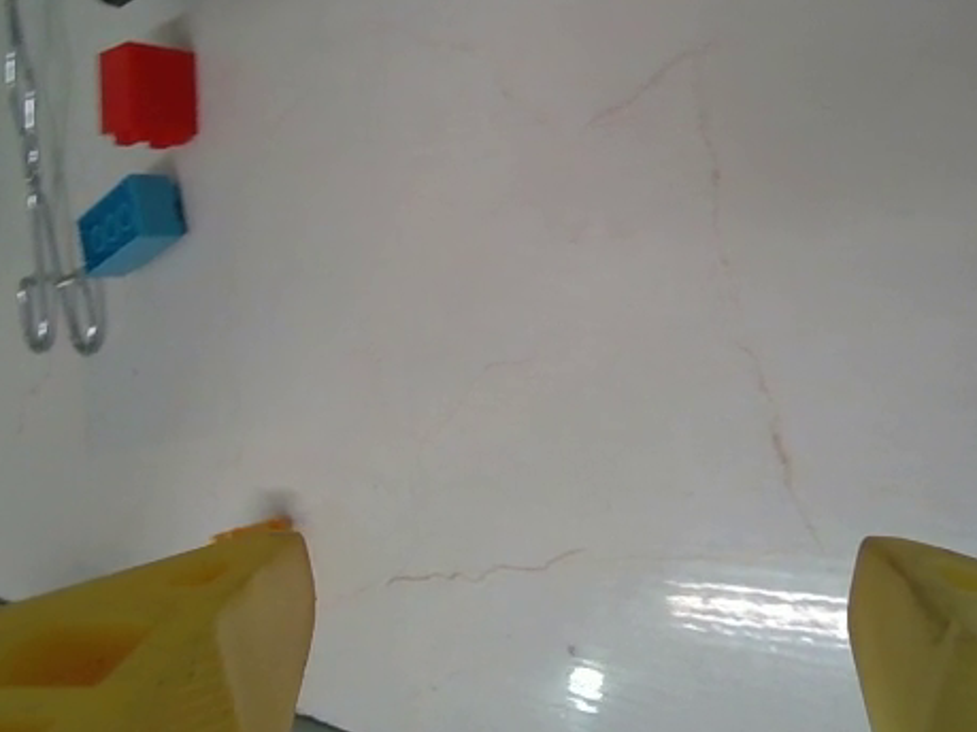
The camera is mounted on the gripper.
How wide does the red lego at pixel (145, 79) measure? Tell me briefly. Somewhere near 4.1 centimetres.
